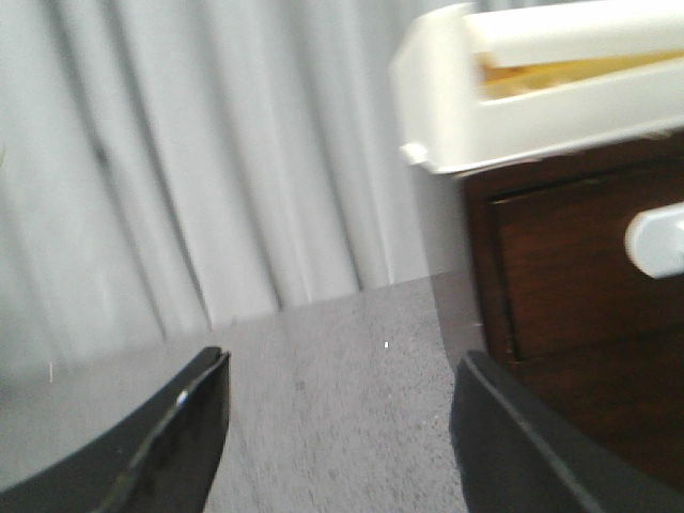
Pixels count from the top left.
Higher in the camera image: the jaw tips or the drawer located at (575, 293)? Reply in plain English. In the camera image, the drawer located at (575, 293) appears higher than the jaw tips.
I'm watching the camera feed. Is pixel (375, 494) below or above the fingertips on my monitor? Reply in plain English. In the photo, pixel (375, 494) is below the fingertips.
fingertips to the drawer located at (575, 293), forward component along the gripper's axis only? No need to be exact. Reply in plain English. 12 cm forward.
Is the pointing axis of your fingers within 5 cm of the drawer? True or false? False.
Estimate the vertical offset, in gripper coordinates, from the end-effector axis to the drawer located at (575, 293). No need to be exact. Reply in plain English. It's 4 cm down in the gripper's frame.
